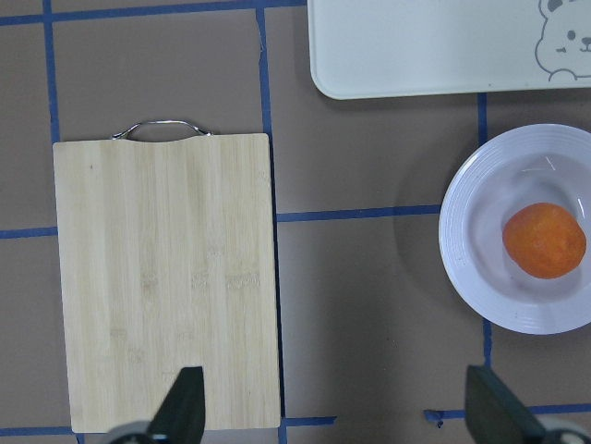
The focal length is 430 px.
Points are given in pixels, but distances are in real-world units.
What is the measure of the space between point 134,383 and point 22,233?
0.701ft

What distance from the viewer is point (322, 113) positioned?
47.8 centimetres

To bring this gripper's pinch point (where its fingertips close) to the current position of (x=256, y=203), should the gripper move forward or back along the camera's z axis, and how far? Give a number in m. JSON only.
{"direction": "forward", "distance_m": 0.311}

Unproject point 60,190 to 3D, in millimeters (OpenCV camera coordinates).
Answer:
(-265, -34, 472)

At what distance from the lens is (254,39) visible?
47.5cm

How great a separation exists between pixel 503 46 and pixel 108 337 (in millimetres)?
546

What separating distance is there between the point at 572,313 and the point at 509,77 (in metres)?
0.267

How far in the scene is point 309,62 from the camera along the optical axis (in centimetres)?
47.5

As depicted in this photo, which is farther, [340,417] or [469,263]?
[340,417]

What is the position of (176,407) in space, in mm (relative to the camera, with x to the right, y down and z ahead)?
(-35, 52, 120)

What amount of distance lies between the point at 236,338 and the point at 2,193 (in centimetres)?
31.5

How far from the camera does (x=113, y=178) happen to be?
0.470 metres

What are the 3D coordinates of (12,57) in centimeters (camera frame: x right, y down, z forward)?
(-32.4, -18.4, 47.9)

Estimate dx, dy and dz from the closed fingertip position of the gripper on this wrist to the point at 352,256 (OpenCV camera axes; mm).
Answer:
(48, -18, 327)

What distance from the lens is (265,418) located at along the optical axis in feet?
1.585

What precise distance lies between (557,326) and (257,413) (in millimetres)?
343

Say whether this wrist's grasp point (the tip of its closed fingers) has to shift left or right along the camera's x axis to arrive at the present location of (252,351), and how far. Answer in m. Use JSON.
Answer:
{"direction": "left", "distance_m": 0.065}

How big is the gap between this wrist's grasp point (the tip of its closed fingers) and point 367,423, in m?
0.387

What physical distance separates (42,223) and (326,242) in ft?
1.069

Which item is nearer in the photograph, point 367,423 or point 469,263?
point 469,263

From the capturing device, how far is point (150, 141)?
18.87 inches

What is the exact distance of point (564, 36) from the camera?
469mm

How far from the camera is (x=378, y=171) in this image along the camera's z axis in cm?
48.1

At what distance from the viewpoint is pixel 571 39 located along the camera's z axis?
469 mm
